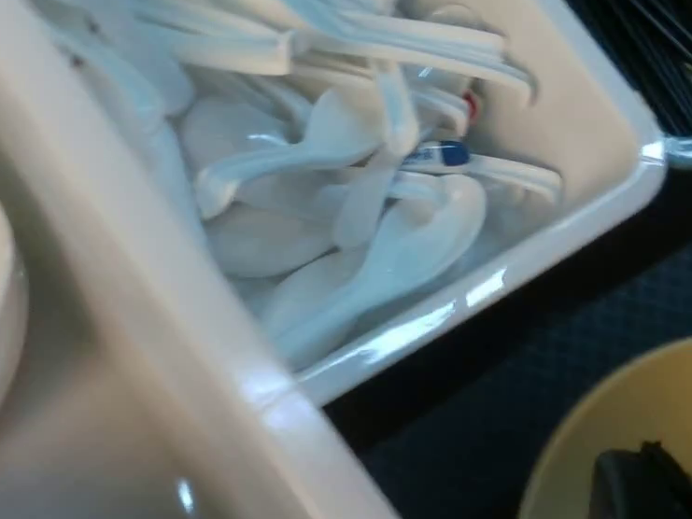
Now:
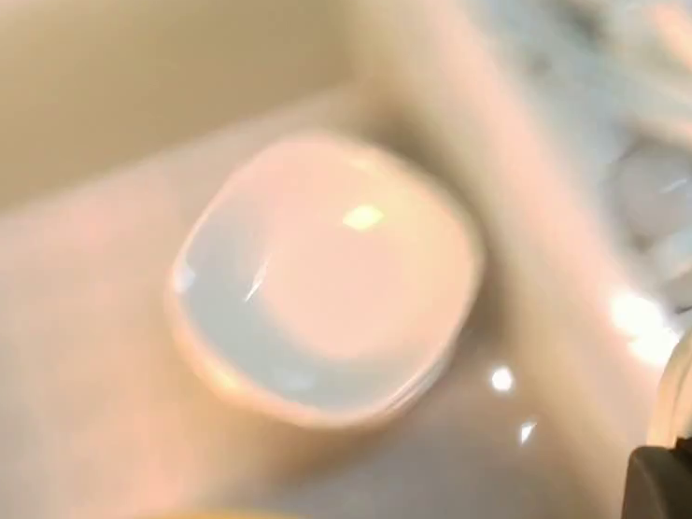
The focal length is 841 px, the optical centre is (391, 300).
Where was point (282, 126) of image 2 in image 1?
out of view
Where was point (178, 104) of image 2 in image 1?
out of view
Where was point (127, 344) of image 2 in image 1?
out of view
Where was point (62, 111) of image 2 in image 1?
out of view
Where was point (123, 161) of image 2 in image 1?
out of view
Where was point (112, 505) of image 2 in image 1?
out of view
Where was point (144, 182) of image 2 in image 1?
out of view
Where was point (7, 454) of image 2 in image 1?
out of view
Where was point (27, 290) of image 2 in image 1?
out of view
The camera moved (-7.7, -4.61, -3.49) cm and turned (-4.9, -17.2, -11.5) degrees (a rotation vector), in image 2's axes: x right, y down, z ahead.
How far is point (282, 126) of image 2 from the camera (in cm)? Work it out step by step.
Same point in image 1: out of view, so can't triangulate
Depth ≈ 48.6 cm
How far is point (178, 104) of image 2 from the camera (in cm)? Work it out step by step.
Same point in image 1: out of view, so can't triangulate
Depth ≈ 46.1 cm
